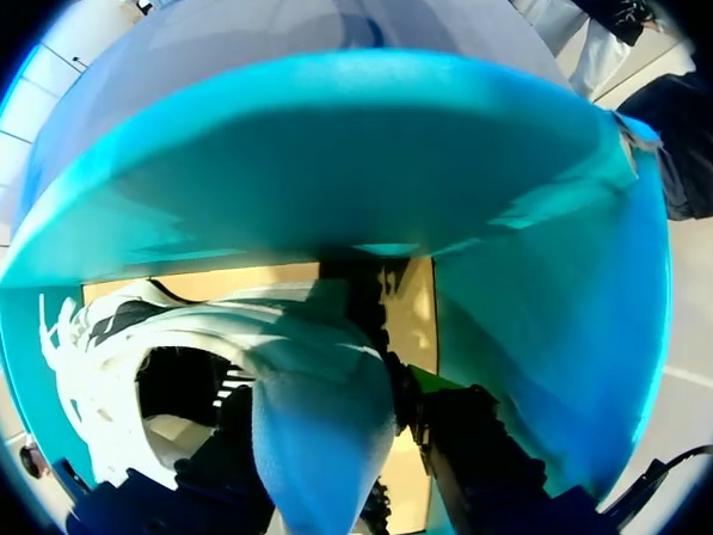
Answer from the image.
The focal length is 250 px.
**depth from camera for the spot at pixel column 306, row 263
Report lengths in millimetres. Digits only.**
148

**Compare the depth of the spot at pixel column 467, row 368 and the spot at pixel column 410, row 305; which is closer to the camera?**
spot at pixel column 467, row 368

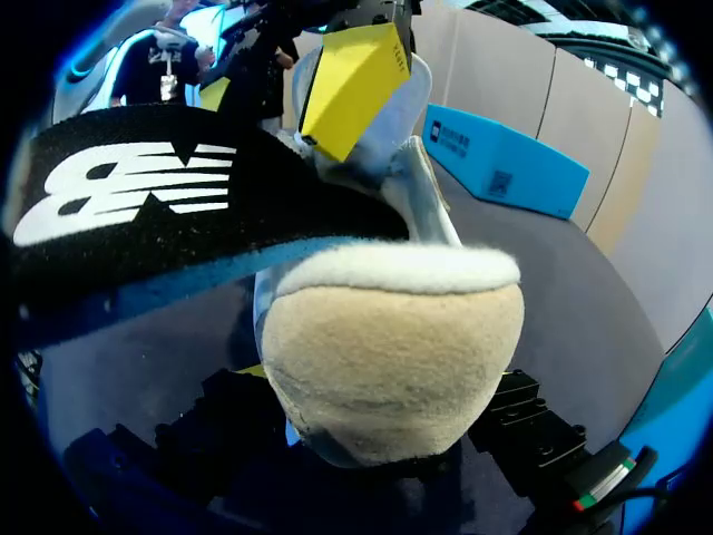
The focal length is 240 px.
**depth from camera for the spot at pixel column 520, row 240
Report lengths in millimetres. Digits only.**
286

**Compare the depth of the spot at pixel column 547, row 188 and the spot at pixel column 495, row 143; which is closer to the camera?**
spot at pixel column 495, row 143

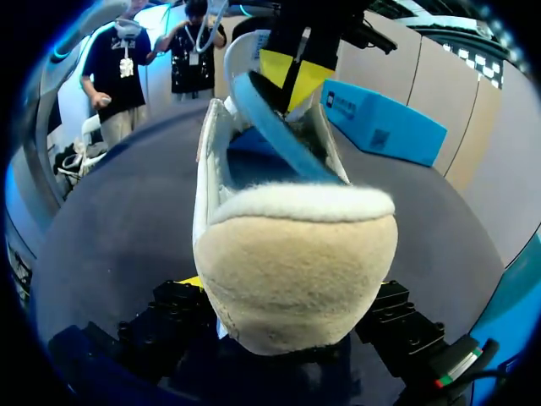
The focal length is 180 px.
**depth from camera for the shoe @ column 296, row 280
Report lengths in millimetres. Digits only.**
45

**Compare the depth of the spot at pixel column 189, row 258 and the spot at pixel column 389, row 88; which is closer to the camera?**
spot at pixel column 189, row 258

